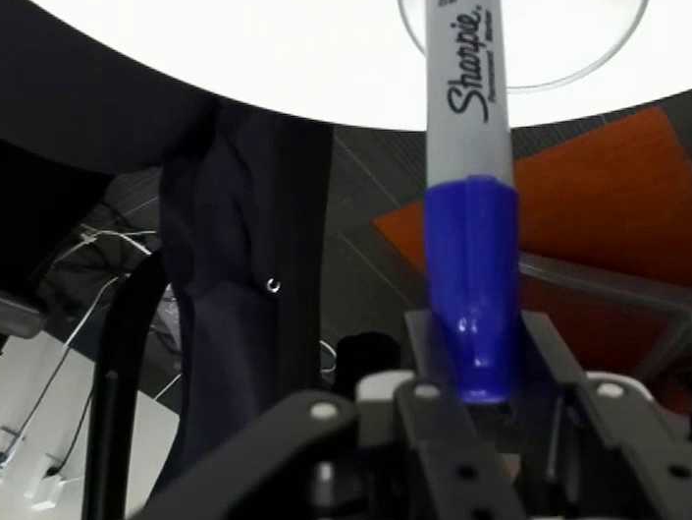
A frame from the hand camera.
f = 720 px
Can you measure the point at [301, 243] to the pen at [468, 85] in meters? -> Approximately 0.31 m.
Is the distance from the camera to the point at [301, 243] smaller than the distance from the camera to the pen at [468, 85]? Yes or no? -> No.
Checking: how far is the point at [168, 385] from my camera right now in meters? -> Approximately 1.97 m.
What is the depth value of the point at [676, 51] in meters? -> Approximately 0.35 m.
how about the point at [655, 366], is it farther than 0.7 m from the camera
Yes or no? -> Yes.
